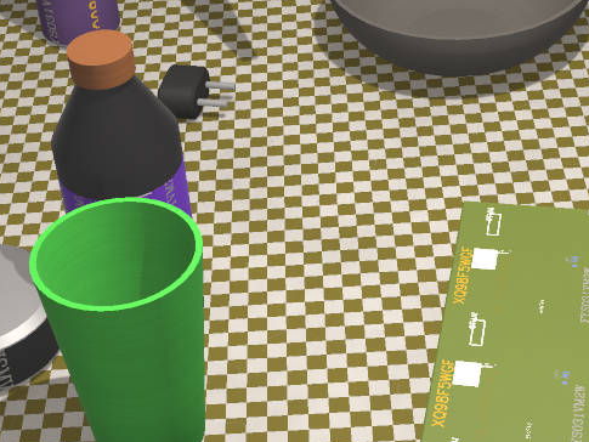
distance from the cup near (136,343) to the bowl near (459,0) ... 0.446m
the charger near (190,90) observed depth ... 0.864m
larger camera distance the cup near (136,343) or the bowl near (459,0) ... the bowl
measured depth of pixel (471,239) ... 0.712m
closer one (pixel (16,215), pixel (431,397)) ... pixel (431,397)
